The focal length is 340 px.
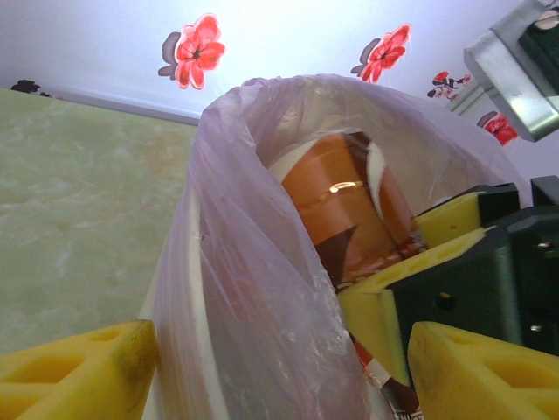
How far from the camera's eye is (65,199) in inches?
15.27

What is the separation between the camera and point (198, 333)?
77 millimetres

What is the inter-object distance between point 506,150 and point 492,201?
0.682m

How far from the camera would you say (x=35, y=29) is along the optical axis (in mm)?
415

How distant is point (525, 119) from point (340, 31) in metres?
0.507

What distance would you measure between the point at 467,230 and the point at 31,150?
459 millimetres

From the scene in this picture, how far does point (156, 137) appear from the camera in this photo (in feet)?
1.704

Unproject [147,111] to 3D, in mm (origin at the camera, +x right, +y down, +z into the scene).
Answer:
(-214, -158, 551)

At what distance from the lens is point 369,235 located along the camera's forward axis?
0.151 metres

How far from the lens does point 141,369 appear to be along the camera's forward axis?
3.30 inches

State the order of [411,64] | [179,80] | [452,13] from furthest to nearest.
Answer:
[411,64] > [452,13] > [179,80]

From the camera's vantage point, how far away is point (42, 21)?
0.410 m

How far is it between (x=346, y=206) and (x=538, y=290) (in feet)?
0.246

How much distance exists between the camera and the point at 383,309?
0.373 ft

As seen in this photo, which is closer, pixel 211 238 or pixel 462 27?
pixel 211 238

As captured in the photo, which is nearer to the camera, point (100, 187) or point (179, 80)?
point (100, 187)

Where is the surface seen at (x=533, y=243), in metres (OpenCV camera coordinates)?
(0.069, 0.009, 0.092)
